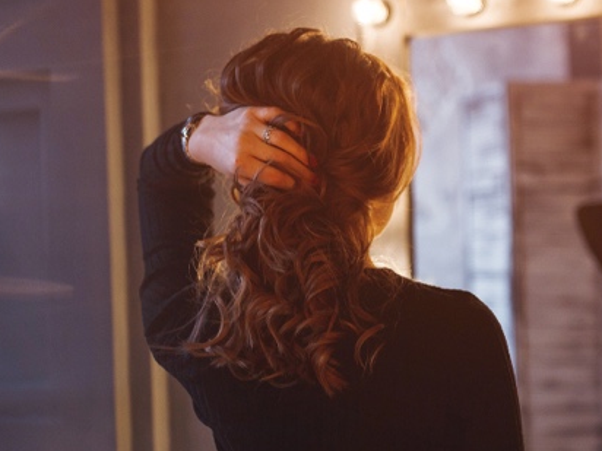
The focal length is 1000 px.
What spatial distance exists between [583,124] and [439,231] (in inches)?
9.7

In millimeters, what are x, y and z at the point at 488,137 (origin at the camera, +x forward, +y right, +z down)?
(1391, 262, -122)

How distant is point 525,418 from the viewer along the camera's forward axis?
1312 mm

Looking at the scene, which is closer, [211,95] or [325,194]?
[325,194]

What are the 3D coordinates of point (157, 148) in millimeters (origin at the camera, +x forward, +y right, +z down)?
(1000, -141, -75)

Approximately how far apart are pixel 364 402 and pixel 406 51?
696 millimetres

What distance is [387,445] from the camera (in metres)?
0.81

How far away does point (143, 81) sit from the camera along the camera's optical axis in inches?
58.9

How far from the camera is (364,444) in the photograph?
814 millimetres

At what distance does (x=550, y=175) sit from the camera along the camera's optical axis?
138 centimetres

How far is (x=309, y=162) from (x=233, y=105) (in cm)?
10

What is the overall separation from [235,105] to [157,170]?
15 cm

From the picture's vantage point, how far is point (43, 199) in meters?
1.54

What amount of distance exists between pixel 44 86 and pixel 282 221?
0.80m

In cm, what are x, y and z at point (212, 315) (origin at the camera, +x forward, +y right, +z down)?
(89, -8, 8)

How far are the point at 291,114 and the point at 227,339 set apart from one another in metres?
0.19

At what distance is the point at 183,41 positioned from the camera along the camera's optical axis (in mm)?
1526

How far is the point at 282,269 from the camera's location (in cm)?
82

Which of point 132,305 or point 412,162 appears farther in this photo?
point 132,305

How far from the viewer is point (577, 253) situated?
1360mm

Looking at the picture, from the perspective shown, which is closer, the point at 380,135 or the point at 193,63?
the point at 380,135
